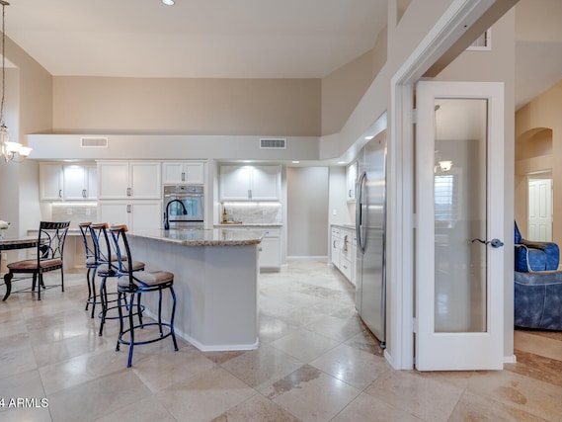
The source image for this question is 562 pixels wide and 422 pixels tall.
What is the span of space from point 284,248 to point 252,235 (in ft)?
11.0

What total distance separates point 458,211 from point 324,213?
462cm

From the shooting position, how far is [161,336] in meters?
2.78

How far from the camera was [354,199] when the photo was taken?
547cm

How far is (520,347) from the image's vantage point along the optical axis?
2.49 m

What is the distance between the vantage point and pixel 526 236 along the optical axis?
21.9 feet

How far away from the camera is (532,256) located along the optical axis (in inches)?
111

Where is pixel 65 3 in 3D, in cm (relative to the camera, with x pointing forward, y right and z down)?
(422, -309, -298)

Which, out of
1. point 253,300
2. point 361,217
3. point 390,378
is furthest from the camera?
point 361,217

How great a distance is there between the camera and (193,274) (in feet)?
8.53

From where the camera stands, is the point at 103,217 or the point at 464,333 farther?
the point at 103,217

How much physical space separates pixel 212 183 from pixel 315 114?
2.58 meters

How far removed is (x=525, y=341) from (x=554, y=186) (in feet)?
14.0

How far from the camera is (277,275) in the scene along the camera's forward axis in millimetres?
5316

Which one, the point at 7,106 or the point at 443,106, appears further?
the point at 7,106

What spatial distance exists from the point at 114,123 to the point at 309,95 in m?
4.09

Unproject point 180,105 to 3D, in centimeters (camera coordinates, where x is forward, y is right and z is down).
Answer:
(601, -209, -220)

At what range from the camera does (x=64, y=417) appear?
1.73m

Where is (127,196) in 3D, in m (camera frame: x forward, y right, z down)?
(5.64, -2.96, -0.29)

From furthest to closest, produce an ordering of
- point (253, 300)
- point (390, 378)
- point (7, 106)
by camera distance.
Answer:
point (7, 106)
point (253, 300)
point (390, 378)

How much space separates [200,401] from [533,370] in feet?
8.17

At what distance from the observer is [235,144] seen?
5529 millimetres

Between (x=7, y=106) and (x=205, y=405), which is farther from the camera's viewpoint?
(x=7, y=106)
